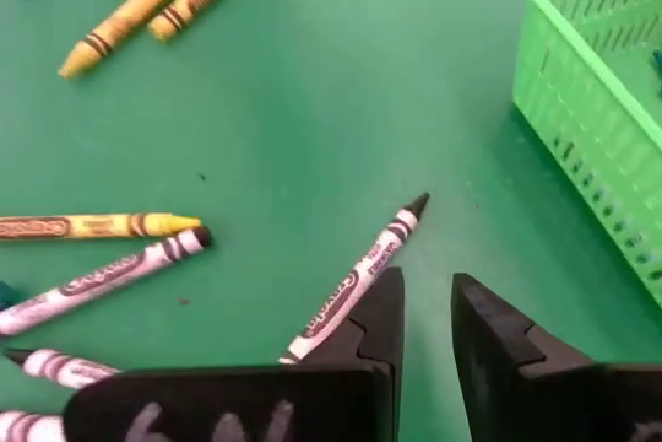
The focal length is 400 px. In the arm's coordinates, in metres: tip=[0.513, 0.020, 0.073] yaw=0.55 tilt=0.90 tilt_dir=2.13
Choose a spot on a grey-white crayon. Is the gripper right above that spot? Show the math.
Grey-white crayon: pixel (361, 273)
Where the gripper would land: (422, 333)
Error right in the picture: about -0.022 m
Error up in the picture: about 0.019 m
Picture right, in the arm's axes = (cos(yaw), sin(yaw)) = (cos(0.55), sin(0.55)) = (0.853, 0.523)
Picture up, in the arm's axes = (-sin(yaw), cos(yaw)) = (-0.523, 0.853)
Move = error right * picture right + error up * picture up = -0.022 * (0.853, 0.523) + 0.019 * (-0.523, 0.853) = (-0.029, 0.005) m
New position = tip + move = (0.513, 0.020) + (-0.029, 0.005) = (0.484, 0.025) m
Length of the move = sqrt((-0.029)^2 + 0.005^2) = 0.029 m
Lined up (within 0.02 m)? 0.029 >= 0.02, so no
